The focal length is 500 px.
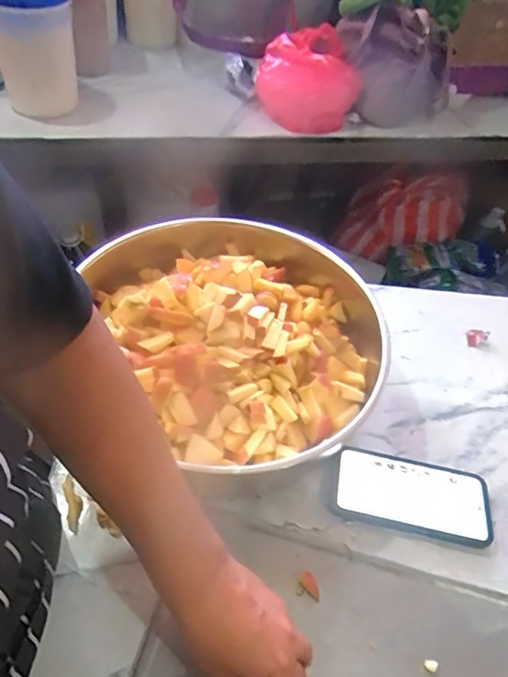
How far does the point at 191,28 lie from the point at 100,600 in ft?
4.287

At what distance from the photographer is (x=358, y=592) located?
47.0cm

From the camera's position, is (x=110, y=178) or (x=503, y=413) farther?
(x=110, y=178)

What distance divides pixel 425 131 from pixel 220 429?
106.5cm

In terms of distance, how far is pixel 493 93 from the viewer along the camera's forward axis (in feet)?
4.864

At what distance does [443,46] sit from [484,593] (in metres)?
1.105

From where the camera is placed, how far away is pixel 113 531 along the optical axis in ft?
1.594

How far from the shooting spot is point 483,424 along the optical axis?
62.0 cm

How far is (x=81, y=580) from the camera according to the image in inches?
17.90

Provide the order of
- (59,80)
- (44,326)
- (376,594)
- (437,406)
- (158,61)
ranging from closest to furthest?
(44,326) → (376,594) → (437,406) → (59,80) → (158,61)

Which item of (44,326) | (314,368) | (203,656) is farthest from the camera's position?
(314,368)

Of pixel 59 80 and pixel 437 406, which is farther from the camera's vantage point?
pixel 59 80

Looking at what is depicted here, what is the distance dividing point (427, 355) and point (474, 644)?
1.155ft

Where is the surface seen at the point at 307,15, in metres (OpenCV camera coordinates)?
(0.139, -0.834, 1.286)

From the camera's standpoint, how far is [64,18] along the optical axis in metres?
0.961

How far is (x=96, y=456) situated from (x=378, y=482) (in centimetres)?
32.3

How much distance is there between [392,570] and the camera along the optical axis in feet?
1.596

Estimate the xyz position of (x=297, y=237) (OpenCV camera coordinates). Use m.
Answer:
(0.058, -0.136, 0.669)

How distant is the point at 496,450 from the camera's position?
59.7cm

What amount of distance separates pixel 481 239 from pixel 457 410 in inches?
52.44

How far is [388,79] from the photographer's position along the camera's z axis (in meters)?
1.237

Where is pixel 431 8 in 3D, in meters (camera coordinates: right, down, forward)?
(0.380, -0.708, 1.069)

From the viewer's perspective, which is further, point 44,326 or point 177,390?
point 177,390
